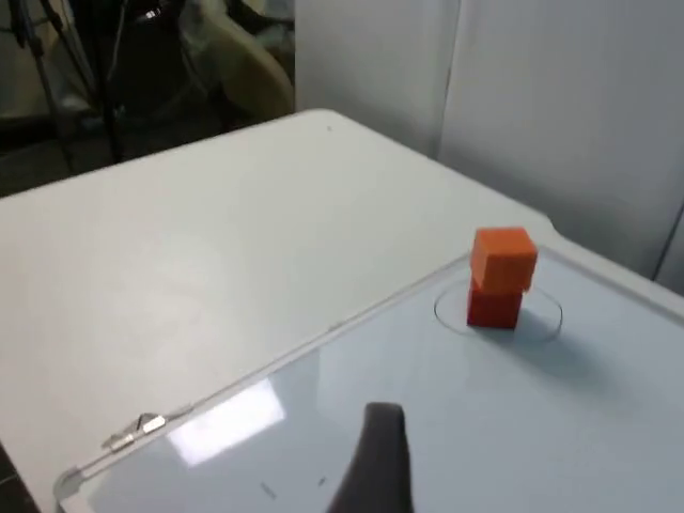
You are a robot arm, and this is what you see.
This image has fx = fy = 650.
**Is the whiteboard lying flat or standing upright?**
Lying flat

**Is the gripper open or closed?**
Can't tell from this view

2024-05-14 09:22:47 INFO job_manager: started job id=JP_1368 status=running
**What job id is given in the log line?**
JP_1368

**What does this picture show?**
An orange cube sits on top of a red cube inside a drawn circle on a whiteboard, with a pale tabletop, grey panels and some dim clutter behind it.

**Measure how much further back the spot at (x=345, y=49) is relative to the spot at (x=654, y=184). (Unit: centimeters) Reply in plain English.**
Roughly 35.1 cm.

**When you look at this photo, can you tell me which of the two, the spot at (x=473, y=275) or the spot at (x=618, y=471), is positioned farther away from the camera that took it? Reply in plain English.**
The spot at (x=473, y=275) lies farther out.

